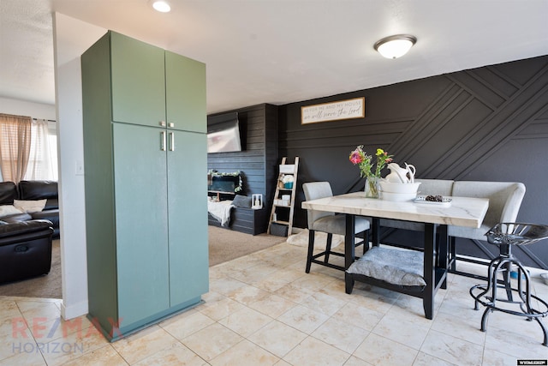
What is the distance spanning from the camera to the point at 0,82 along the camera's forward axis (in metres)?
3.80

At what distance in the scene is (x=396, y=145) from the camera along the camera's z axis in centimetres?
379

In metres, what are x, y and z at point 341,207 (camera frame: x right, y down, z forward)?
(0.56, 0.20, 2.26)

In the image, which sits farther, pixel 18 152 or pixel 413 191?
pixel 18 152

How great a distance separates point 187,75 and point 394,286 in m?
2.40

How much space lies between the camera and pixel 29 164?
5.03 metres

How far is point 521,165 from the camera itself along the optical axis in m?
2.97

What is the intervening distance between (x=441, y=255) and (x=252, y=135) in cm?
359

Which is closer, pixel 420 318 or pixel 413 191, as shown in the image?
pixel 420 318

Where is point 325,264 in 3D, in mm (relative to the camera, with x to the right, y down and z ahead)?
(560, 880, 2932)

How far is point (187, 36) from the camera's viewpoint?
244cm

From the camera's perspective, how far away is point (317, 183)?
3.19 m

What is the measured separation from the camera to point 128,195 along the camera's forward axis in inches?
72.1

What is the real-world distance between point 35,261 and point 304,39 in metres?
3.54

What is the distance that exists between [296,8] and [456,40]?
1583 millimetres

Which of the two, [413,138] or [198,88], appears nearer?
[198,88]

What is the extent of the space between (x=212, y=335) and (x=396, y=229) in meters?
2.86

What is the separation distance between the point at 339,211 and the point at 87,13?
248cm

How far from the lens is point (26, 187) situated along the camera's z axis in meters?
4.69

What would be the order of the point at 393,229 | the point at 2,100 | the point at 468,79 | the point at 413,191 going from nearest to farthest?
the point at 413,191
the point at 468,79
the point at 393,229
the point at 2,100

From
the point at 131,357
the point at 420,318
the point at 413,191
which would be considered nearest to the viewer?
the point at 131,357

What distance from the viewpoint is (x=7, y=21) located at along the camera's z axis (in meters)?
2.14

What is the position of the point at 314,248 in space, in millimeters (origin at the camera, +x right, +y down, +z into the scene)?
(598, 956, 3982)
